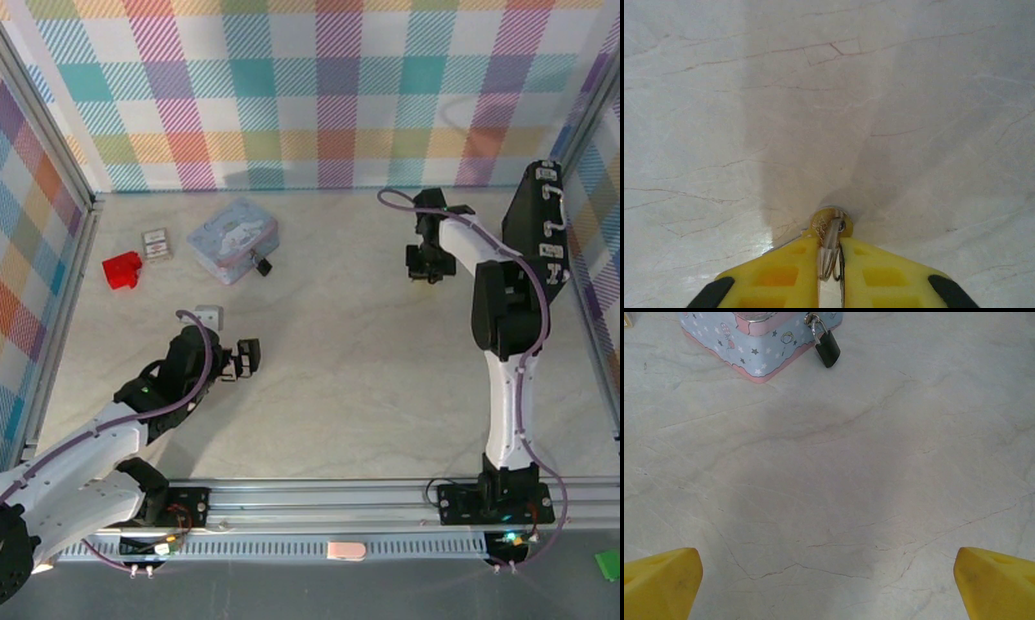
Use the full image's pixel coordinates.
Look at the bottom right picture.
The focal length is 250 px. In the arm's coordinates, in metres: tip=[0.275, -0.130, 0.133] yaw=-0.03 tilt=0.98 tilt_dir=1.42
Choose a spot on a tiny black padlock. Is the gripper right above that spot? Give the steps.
Tiny black padlock: pixel (830, 349)
Where the gripper would land: (800, 586)
Offset right in the picture: about 0.019 m
Offset up in the picture: about 0.244 m
Picture right, in the arm's axes = (cos(yaw), sin(yaw)) = (cos(-0.03), sin(-0.03)) = (1.000, -0.030)
Picture up, in the arm's axes = (-sin(yaw), cos(yaw)) = (0.030, 1.000)
Move = offset right * picture right + offset up * picture up = 0.019 * (1.000, -0.030) + 0.244 * (0.030, 1.000) = (0.026, 0.243) m
Goal = tip + move = (0.275, -0.130) + (0.026, 0.243) = (0.301, 0.113) m
Distance to move = sqrt(0.026^2 + 0.243^2) = 0.244 m
Lined up (within 0.02 m)? 0.244 >= 0.02, so no
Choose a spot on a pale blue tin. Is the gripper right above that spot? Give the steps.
Pale blue tin: pixel (747, 344)
Where the gripper would land: (800, 586)
Offset right in the picture: about -0.064 m
Offset up in the picture: about 0.197 m
Picture right, in the arm's axes = (cos(yaw), sin(yaw)) = (cos(-0.03), sin(-0.03)) = (1.000, -0.030)
Picture up, in the arm's axes = (-sin(yaw), cos(yaw)) = (0.030, 1.000)
Move = offset right * picture right + offset up * picture up = -0.064 * (1.000, -0.030) + 0.197 * (0.030, 1.000) = (-0.058, 0.199) m
Goal = tip + move = (0.275, -0.130) + (-0.058, 0.199) = (0.217, 0.069) m
Distance to move = sqrt((-0.058)^2 + 0.199^2) = 0.207 m
Lined up (within 0.02 m)? 0.207 >= 0.02, so no
